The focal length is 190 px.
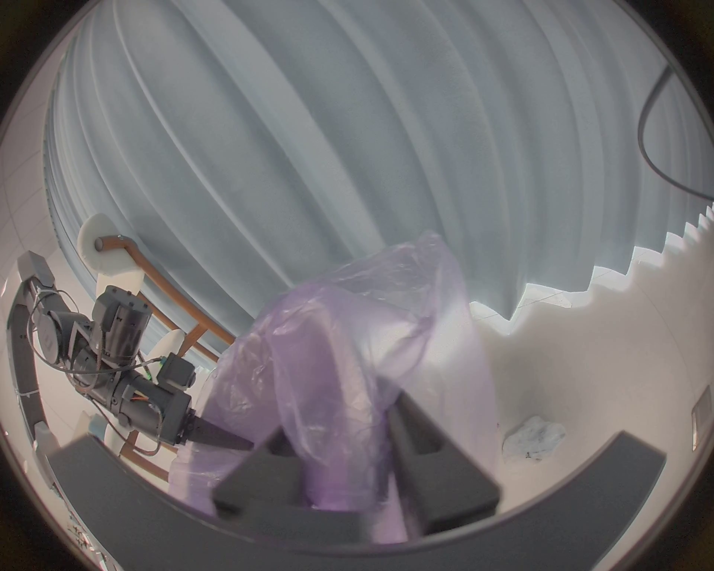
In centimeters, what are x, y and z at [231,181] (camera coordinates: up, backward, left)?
(19.6, -29.6, 23.3)

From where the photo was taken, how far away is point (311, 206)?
0.366 m

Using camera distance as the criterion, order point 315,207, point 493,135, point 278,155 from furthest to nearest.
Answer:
point 315,207, point 278,155, point 493,135

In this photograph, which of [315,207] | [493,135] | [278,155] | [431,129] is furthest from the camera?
[315,207]

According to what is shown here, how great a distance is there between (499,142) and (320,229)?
364 mm

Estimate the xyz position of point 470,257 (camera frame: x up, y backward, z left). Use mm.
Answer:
(65, -389, -254)

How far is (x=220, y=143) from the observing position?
25.2cm

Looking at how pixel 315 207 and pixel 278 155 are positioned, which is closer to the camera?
pixel 278 155

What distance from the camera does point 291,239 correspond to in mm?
382

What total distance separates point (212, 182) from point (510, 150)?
0.539m

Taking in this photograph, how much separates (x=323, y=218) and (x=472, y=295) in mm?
419

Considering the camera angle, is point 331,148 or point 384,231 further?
point 384,231

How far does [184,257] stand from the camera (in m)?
0.375

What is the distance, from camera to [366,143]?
258mm

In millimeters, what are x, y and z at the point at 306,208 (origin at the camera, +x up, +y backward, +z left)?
(157, -365, 101)

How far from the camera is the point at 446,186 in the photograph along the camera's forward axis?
0.310 meters

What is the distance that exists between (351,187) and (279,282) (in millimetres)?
271

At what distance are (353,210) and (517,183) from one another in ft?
1.013

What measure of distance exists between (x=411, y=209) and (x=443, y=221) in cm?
8.6

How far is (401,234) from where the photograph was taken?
1.118 ft

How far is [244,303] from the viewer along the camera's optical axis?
0.471 meters

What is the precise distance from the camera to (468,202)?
0.303 m

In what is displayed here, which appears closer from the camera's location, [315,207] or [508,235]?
[508,235]
